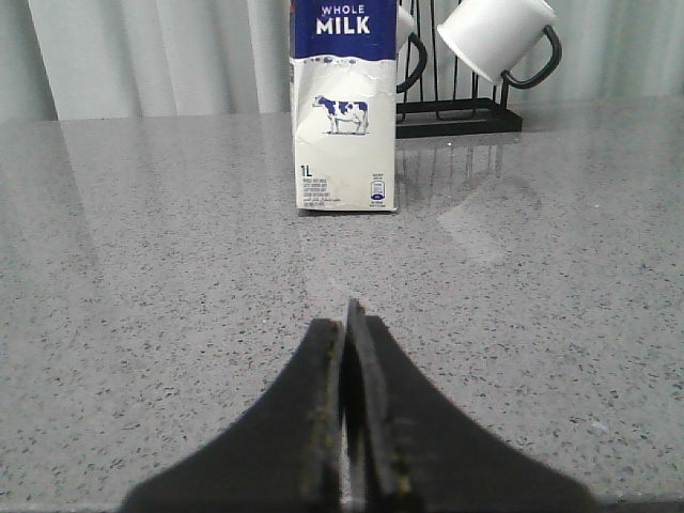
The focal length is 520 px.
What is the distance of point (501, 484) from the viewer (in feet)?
0.198

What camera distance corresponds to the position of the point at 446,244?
0.345 m

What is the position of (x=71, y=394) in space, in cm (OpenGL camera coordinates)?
(-11.8, -7.0, -22.9)

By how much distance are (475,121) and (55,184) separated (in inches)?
17.16

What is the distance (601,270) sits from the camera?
0.304 m

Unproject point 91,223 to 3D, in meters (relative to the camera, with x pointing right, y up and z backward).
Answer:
(-0.193, 0.007, -0.405)

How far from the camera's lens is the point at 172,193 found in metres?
0.457

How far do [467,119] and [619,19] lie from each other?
285 mm

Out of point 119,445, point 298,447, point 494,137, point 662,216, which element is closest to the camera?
point 298,447

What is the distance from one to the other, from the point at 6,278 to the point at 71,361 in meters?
0.118

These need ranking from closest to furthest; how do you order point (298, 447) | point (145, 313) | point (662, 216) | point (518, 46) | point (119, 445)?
point (298, 447) → point (119, 445) → point (145, 313) → point (662, 216) → point (518, 46)

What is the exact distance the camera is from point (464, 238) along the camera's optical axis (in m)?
0.352

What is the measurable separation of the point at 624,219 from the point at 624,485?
0.235 m

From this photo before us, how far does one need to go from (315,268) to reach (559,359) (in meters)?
0.147

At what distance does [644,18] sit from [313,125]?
62.5 centimetres

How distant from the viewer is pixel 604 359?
0.234 meters

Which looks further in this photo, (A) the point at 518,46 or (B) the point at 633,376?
(A) the point at 518,46

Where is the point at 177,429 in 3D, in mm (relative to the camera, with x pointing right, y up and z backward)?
(-65, -77, -208)

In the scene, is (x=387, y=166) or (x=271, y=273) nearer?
(x=271, y=273)

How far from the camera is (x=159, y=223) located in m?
0.399

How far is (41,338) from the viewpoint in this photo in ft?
0.882

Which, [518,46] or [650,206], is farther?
[518,46]

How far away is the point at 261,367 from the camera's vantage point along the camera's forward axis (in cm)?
24.0
